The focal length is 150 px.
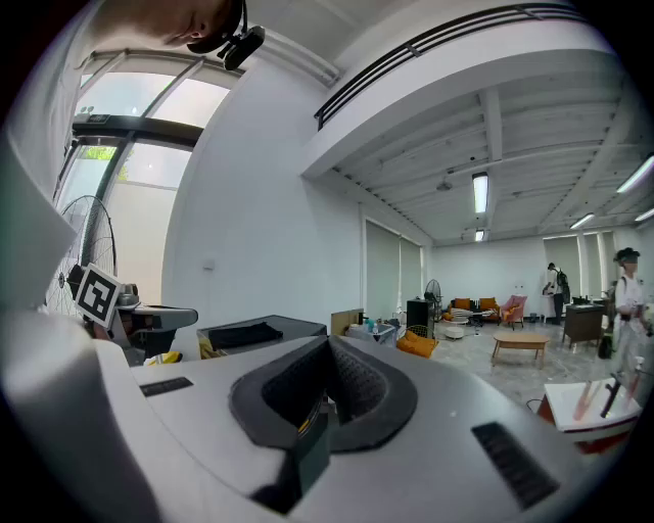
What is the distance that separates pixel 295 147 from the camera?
5.651 feet

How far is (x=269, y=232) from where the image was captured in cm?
146.2

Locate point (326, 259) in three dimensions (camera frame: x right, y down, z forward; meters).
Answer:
(-0.031, 0.004, 1.918)

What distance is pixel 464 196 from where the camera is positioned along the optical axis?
215.7 cm

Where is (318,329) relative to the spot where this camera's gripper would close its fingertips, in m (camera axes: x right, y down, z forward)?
(-0.055, 0.355, 0.748)

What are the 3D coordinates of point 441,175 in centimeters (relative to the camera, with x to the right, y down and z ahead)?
(162.8, -122.0, 177.0)

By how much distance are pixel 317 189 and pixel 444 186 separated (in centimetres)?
159.1

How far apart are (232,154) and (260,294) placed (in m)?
1.43

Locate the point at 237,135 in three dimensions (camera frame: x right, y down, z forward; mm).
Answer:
(-980, -1335, 1244)

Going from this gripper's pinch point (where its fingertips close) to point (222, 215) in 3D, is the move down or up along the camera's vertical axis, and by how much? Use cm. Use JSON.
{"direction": "up", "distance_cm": 44.8}

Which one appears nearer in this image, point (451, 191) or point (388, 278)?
point (451, 191)

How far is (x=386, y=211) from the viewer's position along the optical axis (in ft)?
9.40

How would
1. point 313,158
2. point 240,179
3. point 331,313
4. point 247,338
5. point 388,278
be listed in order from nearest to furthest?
point 247,338
point 240,179
point 313,158
point 331,313
point 388,278

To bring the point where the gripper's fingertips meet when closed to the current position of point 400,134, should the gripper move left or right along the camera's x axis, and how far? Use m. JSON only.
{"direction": "right", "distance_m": 0.760}

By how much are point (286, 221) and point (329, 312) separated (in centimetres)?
119.9

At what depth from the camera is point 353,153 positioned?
167.1cm

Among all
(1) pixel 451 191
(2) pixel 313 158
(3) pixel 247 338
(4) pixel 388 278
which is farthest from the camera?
(4) pixel 388 278

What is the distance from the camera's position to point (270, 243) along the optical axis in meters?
1.47

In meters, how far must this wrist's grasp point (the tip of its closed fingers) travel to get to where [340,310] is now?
2.01

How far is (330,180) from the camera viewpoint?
1930 mm

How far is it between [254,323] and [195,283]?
0.64 m

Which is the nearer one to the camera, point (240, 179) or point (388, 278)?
point (240, 179)

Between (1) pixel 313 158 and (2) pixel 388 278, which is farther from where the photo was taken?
(2) pixel 388 278

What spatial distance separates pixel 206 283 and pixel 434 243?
6634mm

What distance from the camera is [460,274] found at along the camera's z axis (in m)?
4.55

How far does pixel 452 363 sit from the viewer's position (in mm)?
1925

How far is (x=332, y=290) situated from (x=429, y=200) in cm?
246.6
